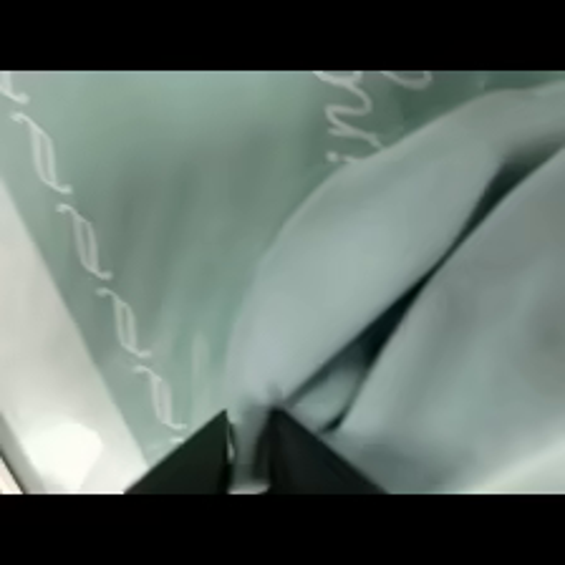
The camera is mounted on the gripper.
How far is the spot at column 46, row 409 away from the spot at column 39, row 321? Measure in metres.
Estimated: 0.040 m.
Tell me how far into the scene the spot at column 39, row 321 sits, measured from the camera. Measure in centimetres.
23.6 cm or so.
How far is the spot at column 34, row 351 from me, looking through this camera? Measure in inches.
9.5 in, roughly.
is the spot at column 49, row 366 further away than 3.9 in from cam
yep
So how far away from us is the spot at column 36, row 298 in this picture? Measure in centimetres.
Around 23.3 cm.
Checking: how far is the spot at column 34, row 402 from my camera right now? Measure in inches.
9.7 in, roughly.
